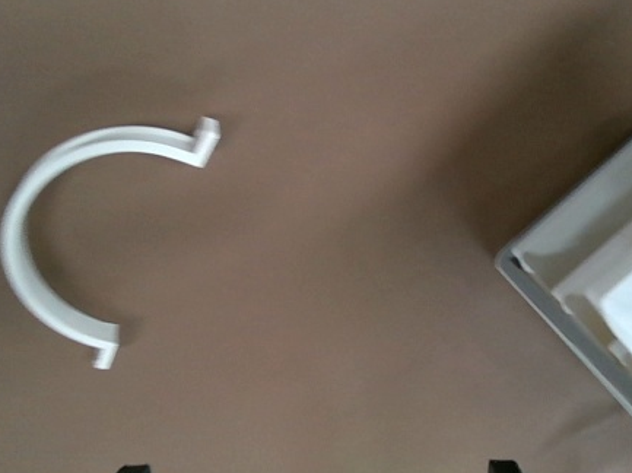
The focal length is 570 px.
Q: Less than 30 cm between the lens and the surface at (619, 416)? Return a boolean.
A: false
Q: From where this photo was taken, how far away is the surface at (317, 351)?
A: It's about 49.1 cm away.
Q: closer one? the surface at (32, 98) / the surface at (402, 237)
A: The surface at (32, 98) sits closer.
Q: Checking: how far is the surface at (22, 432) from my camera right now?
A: The surface at (22, 432) sits about 45.4 cm away.
